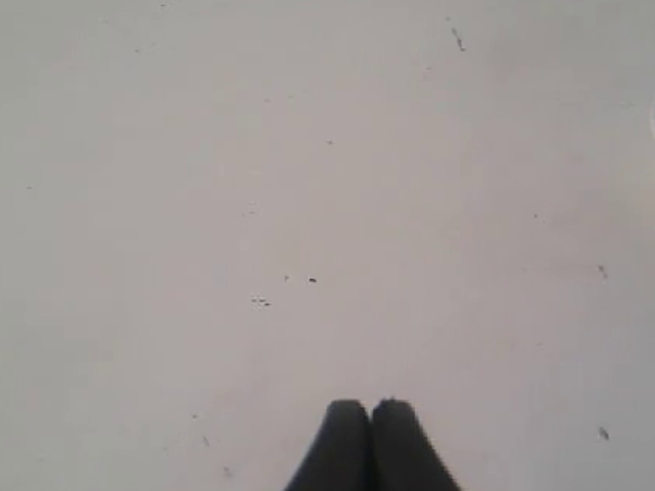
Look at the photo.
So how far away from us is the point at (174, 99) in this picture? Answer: around 444 mm
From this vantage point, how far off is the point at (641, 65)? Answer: around 397 mm
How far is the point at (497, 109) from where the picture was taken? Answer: around 389 mm
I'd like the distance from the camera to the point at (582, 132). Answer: around 364 mm
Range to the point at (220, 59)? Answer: around 470 mm
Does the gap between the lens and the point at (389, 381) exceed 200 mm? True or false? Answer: true
